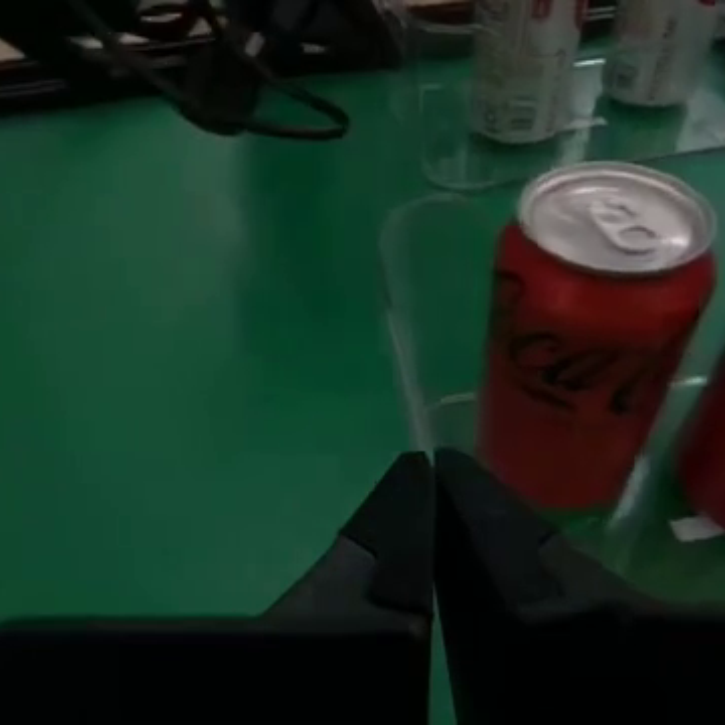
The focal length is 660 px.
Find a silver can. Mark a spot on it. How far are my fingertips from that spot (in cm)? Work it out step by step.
Where the fingertips would meet: at (414, 480), depth: about 10.9 cm
Silver can: at (526, 39), depth: about 40.9 cm
Ahead = object depth - fingertip depth = 40.9 - 10.9 = 30.0 cm
Right of the fingertips: about 9.9 cm
Down from the fingertips: about -22.4 cm
Straight-line distance = sqrt(ahead^2 + right^2 + down^2) = sqrt(30.0^2 + 9.9^2 + (-22.4)^2) = 38.7 cm
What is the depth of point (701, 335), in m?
0.324
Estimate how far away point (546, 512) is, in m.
0.261
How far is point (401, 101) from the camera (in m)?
0.505
